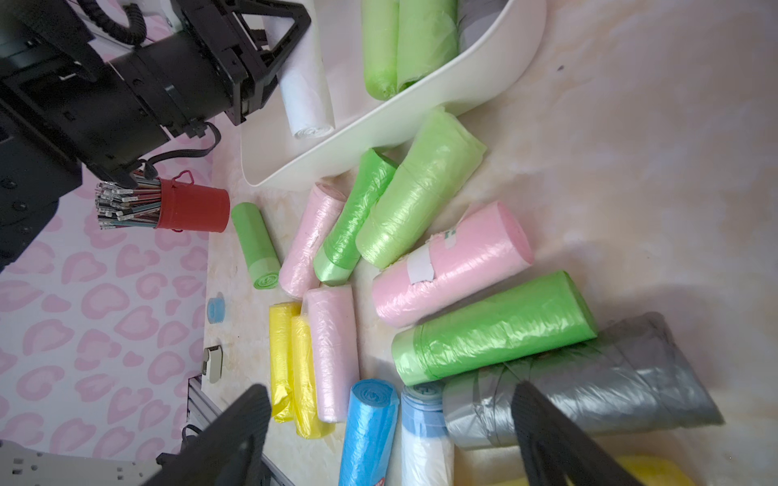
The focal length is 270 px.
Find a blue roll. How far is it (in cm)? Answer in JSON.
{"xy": [374, 402], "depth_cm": 26.5}
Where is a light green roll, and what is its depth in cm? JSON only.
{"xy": [257, 248], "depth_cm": 42.4}
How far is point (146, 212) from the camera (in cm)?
48.3
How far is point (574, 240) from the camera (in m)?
0.192
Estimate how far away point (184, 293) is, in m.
0.693
